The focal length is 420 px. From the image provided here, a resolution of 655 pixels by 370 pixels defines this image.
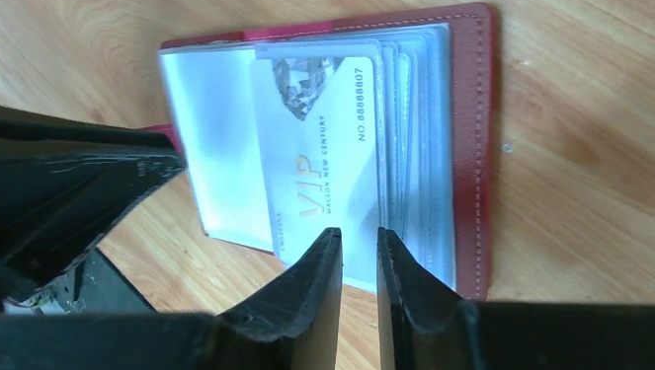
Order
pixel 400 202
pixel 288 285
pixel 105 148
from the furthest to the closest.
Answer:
pixel 105 148, pixel 400 202, pixel 288 285

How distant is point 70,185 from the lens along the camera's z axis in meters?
0.181

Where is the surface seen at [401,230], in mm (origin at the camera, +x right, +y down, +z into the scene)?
(27, 16, 151)

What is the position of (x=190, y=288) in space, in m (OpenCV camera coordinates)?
(-0.088, 0.067, 0.280)

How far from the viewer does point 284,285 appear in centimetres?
9.3

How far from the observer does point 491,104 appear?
13.1cm

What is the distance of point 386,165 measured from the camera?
0.145 m

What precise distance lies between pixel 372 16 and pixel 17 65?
0.296m

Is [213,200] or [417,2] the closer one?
[417,2]

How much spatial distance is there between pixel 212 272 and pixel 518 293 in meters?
0.177

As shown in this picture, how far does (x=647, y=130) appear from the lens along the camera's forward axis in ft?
0.359

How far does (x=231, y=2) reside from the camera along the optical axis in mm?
183

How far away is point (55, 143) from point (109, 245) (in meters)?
0.173

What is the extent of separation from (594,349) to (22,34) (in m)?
0.369

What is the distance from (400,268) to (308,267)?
0.073 ft

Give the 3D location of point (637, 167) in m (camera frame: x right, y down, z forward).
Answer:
(0.088, -0.005, 0.113)

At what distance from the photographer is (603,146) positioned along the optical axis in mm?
117

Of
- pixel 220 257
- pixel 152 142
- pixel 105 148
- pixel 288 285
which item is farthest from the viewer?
pixel 220 257

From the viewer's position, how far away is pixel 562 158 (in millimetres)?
125

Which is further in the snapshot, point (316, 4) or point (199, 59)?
point (199, 59)

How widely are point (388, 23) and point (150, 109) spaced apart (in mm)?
154

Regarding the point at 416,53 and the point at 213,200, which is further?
the point at 213,200

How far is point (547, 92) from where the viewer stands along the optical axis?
12.1cm
